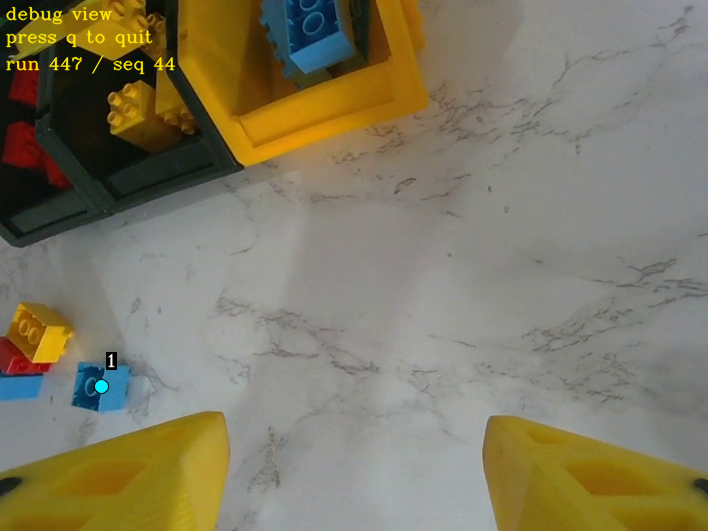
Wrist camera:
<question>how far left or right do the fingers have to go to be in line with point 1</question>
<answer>Left by 18 cm</answer>
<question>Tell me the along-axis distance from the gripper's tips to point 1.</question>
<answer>17 cm</answer>
